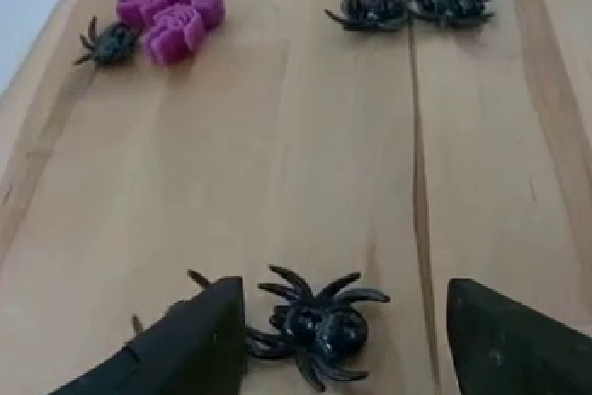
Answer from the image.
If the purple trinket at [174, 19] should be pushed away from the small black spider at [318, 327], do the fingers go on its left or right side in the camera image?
right
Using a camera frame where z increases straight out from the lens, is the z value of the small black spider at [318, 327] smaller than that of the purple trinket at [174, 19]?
yes
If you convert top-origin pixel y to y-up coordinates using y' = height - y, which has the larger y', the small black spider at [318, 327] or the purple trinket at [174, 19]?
the purple trinket
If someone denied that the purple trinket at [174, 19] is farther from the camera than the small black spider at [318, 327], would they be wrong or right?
wrong
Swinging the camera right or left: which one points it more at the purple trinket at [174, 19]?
left
